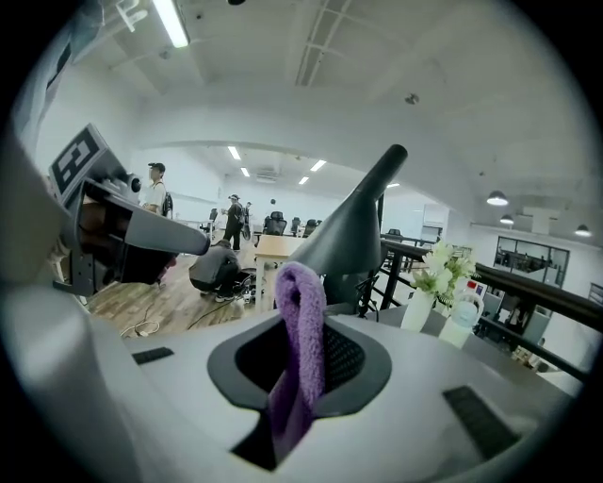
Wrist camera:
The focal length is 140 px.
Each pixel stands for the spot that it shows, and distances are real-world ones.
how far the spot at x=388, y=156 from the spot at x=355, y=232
17 cm

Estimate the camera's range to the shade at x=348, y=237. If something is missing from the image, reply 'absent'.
20 cm

